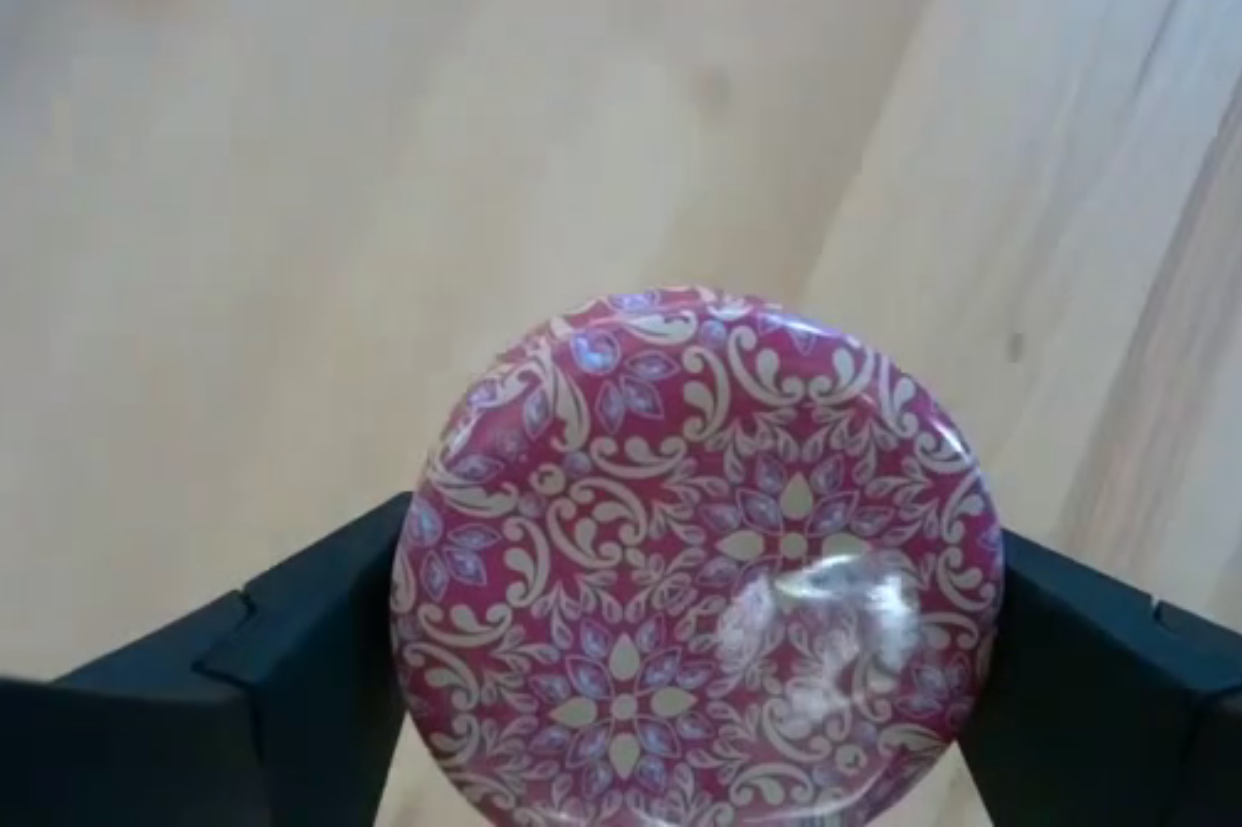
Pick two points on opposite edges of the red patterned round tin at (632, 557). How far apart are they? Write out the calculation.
Actual span: about 6.1 cm
Endpoints: (396, 557), (1001, 557)
Span in pixels = 1001 - 396 = 605 px
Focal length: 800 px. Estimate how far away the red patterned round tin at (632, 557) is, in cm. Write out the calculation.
Distance from the camera = focal length * actual span / span in pixels = 800 * 6.1 / 605 = 8.1 cm
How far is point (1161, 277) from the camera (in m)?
0.235
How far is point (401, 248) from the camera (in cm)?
26.0
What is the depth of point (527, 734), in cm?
8.0
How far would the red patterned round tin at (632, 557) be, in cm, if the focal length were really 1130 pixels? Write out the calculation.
Distance from the camera = focal length * actual span / span in pixels = 1130 * 6.1 / 605 = 11.4 cm
